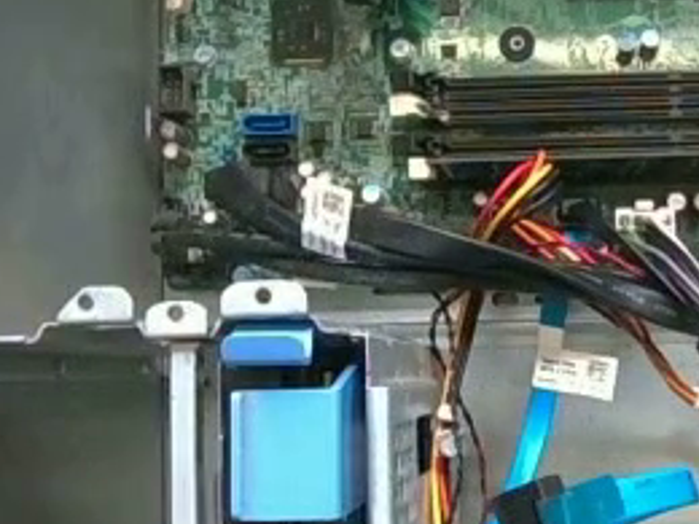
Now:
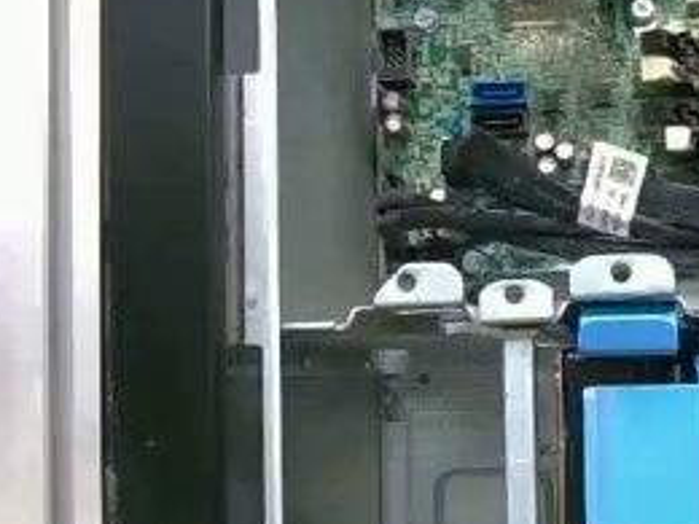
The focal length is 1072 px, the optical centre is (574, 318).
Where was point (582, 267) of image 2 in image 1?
[232, 291]
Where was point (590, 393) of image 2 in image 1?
[236, 397]
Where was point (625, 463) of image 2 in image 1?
[266, 455]
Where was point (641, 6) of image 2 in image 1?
[398, 47]
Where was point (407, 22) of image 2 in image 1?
[187, 58]
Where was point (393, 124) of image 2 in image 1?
[170, 152]
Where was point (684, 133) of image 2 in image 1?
[423, 164]
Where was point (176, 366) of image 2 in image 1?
out of view
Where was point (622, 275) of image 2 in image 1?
[264, 298]
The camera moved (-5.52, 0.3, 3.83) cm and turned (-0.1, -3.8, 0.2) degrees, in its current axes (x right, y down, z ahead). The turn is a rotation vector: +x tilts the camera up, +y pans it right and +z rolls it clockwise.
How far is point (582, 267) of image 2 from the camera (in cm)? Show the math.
Same point in image 1: (232, 291)
Lens distortion: small
With the camera's turn undone = (232, 291) rotated by (0.1, 3.8, -0.2) degrees = (309, 291)
Parallax in x = 309 − 582 = -273 px
Pixels from centre = 309 − 574 = -265 px
Depth = (focal length × move right − pixels from centre × move ahead) / parallax = (1072 × (-5.52) − (-265) × 3.83) / (-273) = (-5917.44 − (-1014.95)) / (-273) = -4902.49 / (-273) = 18.0 cm
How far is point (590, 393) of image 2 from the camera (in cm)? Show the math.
Same point in image 1: (236, 397)
Lens distortion: small
With the camera's turn undone = (236, 397) rotated by (0.1, 3.8, -0.2) degrees = (313, 395)
Parallax in x = 313 − 590 = -277 px
Pixels from centre = 313 − 574 = -261 px
Depth = (focal length × move right − pixels from centre × move ahead) / parallax = (1072 × (-5.52) − (-261) × 3.83) / (-277) = (-5917.44 − (-999.63)) / (-277) = -4917.81 / (-277) = 17.8 cm
